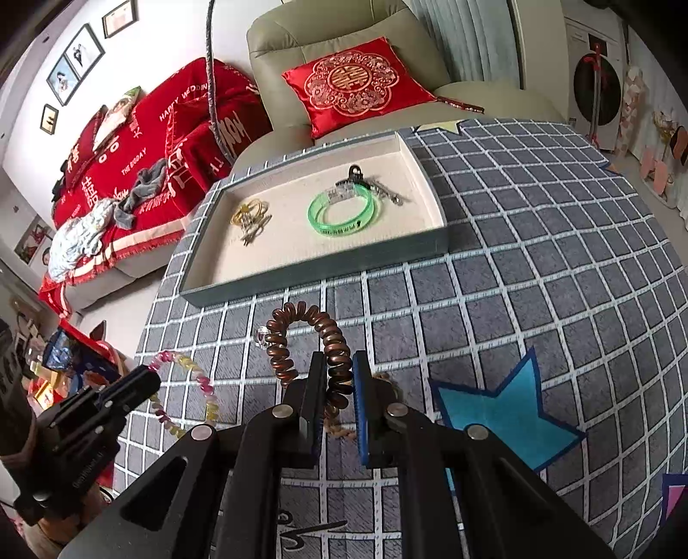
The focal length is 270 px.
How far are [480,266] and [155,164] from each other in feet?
4.898

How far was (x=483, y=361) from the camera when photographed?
0.546ft

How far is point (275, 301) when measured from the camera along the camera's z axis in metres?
0.260

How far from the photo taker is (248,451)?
5.6 cm

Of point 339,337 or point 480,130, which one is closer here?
point 339,337

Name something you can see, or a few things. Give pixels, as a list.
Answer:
- brown coil bracelet (297, 326)
- small clear trinket (261, 336)

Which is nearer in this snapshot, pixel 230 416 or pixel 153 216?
pixel 230 416

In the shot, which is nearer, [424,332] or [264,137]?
[424,332]

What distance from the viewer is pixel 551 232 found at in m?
0.196

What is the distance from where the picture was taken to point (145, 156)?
117.0cm

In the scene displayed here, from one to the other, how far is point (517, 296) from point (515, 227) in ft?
0.265

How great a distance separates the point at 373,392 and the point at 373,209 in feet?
0.747

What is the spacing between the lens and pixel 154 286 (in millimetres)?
1393

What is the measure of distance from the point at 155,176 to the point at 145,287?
0.807 metres

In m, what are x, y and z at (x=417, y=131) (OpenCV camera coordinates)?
(0.134, -0.269, 0.367)

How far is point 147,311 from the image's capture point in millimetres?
1289

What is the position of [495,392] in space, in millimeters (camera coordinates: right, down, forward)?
(111, 70, 152)

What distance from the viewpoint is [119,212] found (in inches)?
37.19
